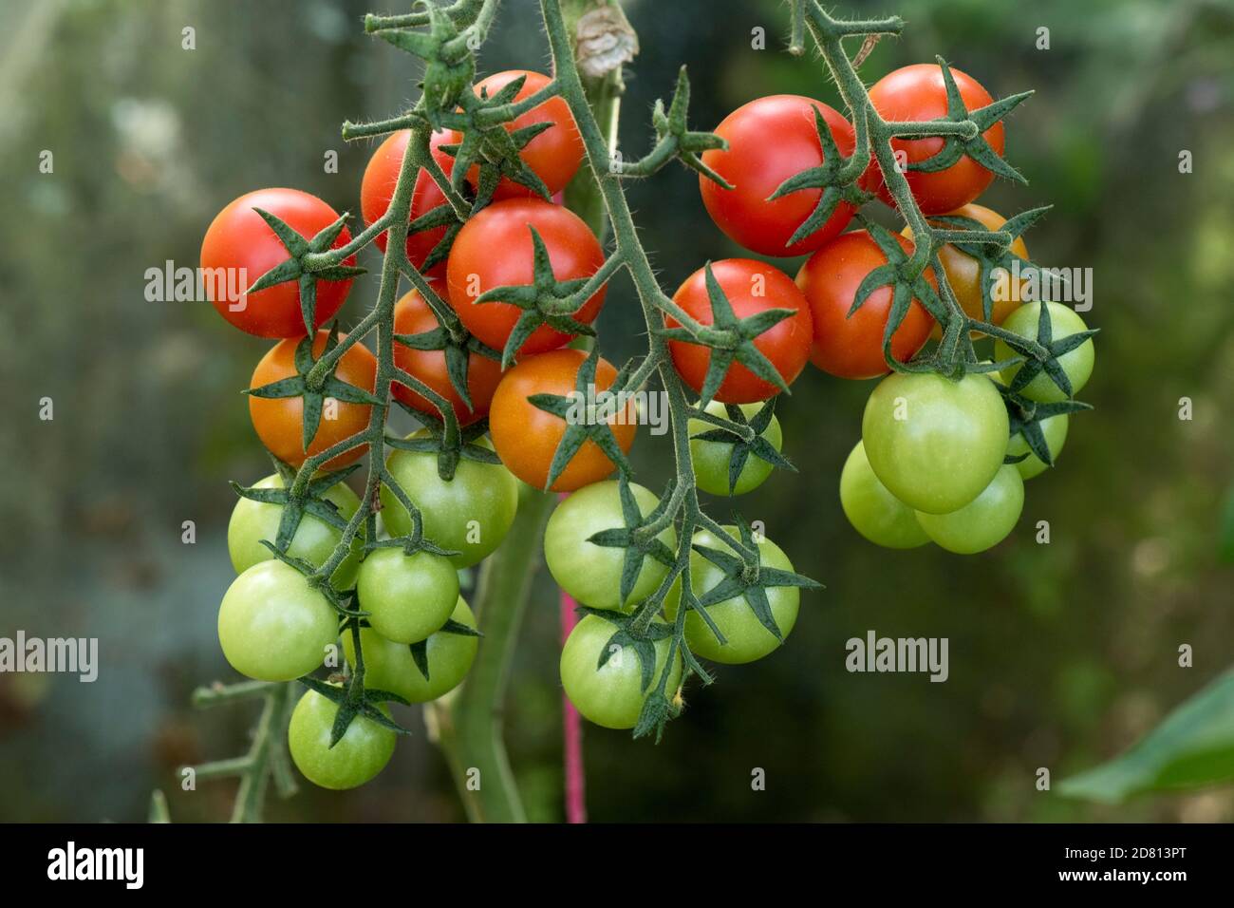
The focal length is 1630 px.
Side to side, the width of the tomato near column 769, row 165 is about 3.2 cm.
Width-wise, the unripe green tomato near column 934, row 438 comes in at 2.9 cm.
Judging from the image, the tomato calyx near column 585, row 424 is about 2.7 cm long.
